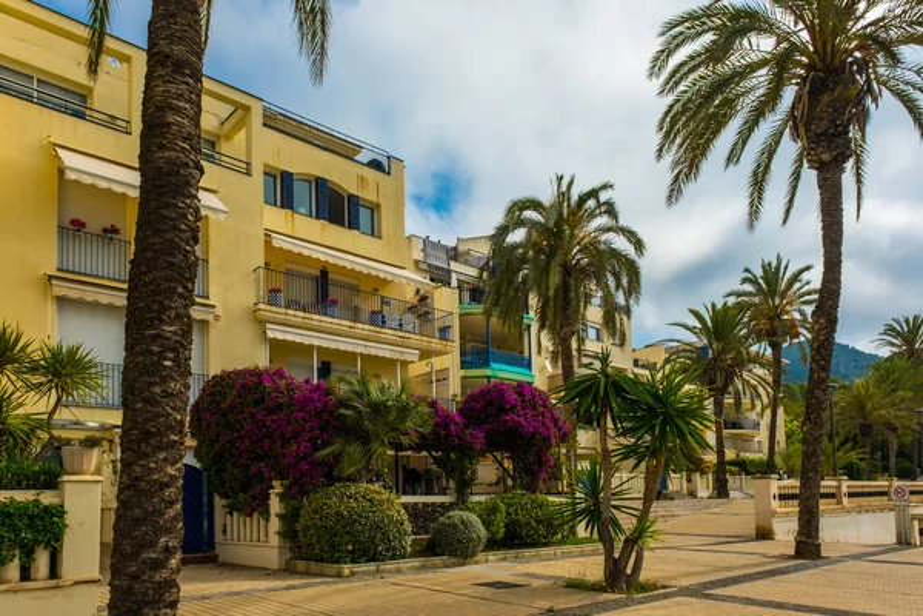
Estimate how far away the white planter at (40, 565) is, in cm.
968.8
